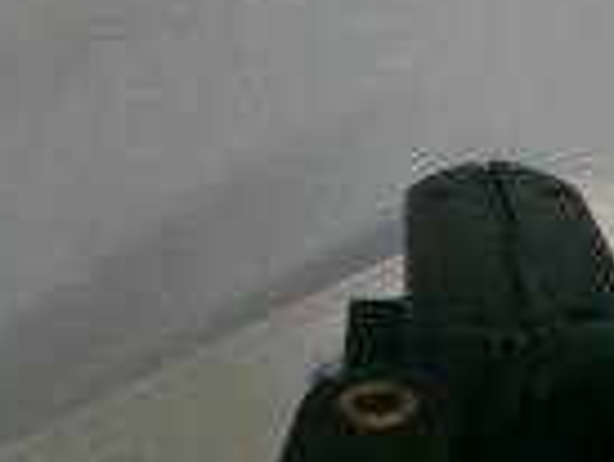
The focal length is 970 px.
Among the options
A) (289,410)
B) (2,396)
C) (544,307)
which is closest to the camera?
(544,307)

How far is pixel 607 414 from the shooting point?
0.257 feet

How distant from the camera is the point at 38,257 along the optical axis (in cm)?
16.5

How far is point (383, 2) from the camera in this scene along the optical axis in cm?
18.9

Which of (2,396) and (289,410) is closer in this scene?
(289,410)

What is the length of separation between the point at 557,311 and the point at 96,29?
0.405 feet

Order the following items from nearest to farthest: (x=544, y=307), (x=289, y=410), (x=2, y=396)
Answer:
(x=544, y=307) → (x=289, y=410) → (x=2, y=396)

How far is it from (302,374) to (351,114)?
6.4cm

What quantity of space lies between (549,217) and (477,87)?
0.090 m

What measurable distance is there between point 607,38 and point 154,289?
0.338 feet

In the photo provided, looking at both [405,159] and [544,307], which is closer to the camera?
[544,307]

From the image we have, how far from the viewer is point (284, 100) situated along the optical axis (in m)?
0.179

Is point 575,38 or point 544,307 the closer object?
point 544,307

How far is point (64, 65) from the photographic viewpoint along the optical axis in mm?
177

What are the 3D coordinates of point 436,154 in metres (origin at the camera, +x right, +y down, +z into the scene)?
(0.025, -0.014, 0.179)

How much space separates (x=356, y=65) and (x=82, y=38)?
0.166 feet

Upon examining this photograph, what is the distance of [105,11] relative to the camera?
0.181m

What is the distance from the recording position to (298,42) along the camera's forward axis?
18.4 centimetres

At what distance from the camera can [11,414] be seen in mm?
156

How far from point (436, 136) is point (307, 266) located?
3.6 cm

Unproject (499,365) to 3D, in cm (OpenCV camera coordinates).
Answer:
(1.6, 1.1, 8.0)

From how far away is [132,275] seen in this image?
0.165 meters

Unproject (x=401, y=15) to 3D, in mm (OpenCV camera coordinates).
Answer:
(19, -42, 189)
